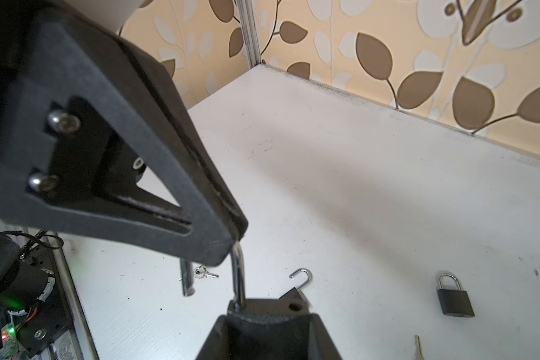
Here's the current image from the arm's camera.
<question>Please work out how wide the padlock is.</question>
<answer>4 cm.</answer>
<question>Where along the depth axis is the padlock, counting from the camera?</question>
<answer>29 cm.</answer>
